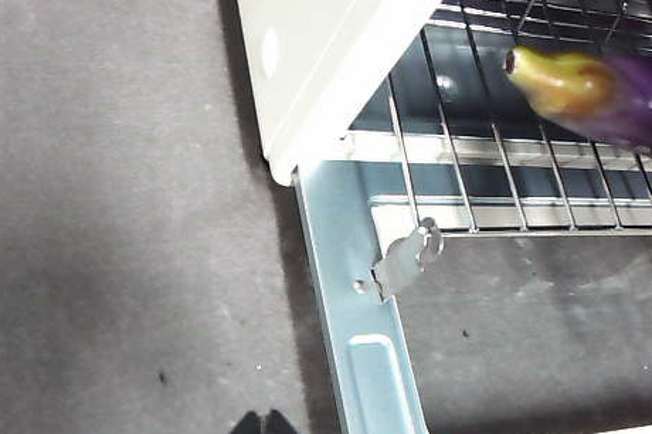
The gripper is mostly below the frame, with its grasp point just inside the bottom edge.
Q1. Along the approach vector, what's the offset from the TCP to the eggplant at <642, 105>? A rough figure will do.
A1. Measured along the approach axis, the fingertips are short of the eggplant at <642, 105> by 0.17 m.

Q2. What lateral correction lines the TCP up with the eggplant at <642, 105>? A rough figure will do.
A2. The left/right displacement of the eggplant at <642, 105> relative to the tool tip is 0.16 m to the right.

